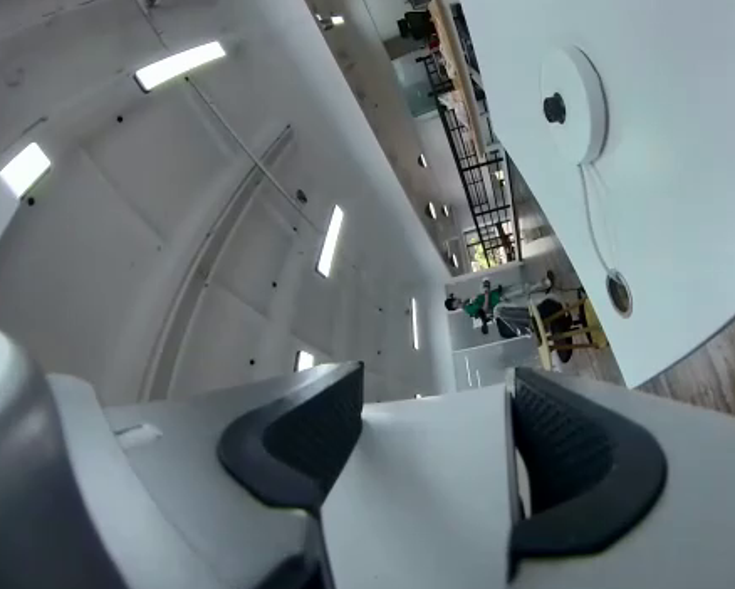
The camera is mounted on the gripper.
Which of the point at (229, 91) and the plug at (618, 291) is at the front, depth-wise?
Pretty sure it's the plug at (618, 291).

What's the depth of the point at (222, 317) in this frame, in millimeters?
2425 mm or so.

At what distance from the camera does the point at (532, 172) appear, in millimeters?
Somewhere near 373 mm.

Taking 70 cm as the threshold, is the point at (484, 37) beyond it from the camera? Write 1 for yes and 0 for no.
0

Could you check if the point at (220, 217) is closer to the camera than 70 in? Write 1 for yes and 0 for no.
0

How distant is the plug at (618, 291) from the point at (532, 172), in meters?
~0.299 m

